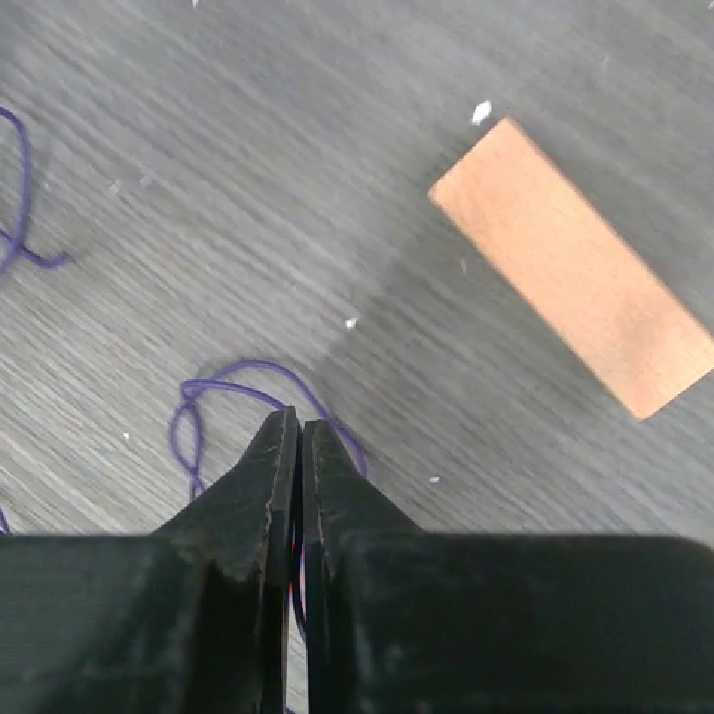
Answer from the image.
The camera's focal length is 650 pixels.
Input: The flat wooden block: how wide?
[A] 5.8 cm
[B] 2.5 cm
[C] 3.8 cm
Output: [B]
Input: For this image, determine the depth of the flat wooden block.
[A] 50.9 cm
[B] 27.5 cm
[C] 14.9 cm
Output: [C]
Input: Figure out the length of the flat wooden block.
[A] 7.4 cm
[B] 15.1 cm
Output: [A]
